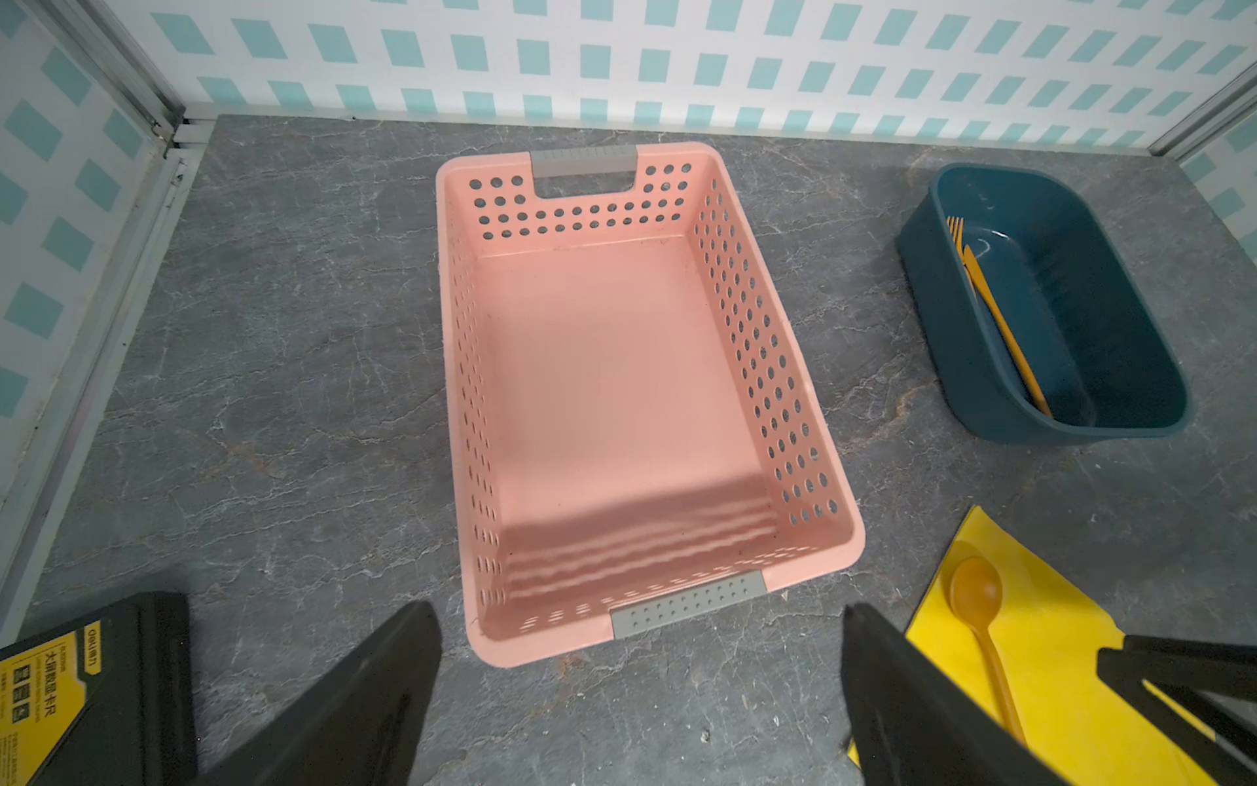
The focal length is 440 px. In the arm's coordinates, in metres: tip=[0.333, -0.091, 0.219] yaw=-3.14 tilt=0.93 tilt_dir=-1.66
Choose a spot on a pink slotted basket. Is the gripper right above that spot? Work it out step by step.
Pink slotted basket: pixel (652, 492)
Spot straight below the gripper: (600, 621)
Gap right in the image: about 0.039 m
Gap up in the image: about 0.075 m
Image right, in the arm's axes = (cos(yaw), sin(yaw)) = (cos(-3.14), sin(-3.14)) = (-1.000, -0.002)
Image up, in the arm's axes = (-sin(yaw), cos(yaw)) = (0.002, -1.000)
Move = gap right * image right + gap up * image up = 0.039 * (-1.000, -0.002) + 0.075 * (0.002, -1.000) = (-0.039, -0.075) m
Goal = tip + move = (0.333, -0.091) + (-0.039, -0.075) = (0.294, -0.166) m
Distance to move = sqrt((-0.039)^2 + (-0.075)^2) = 0.085 m
Lined up (within 0.02 m)? 0.085 >= 0.02, so no
